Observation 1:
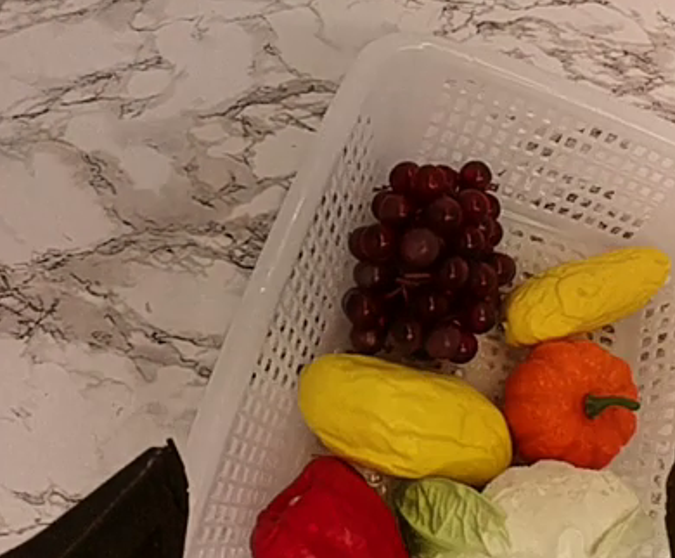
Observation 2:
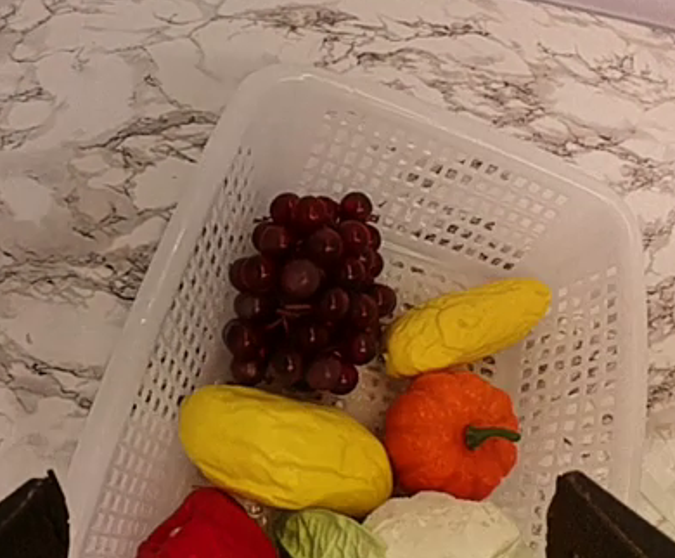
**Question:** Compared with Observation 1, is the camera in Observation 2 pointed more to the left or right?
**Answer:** right

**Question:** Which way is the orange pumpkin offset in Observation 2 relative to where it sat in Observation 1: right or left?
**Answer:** left

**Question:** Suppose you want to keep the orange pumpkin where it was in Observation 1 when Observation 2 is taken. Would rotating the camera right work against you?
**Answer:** yes

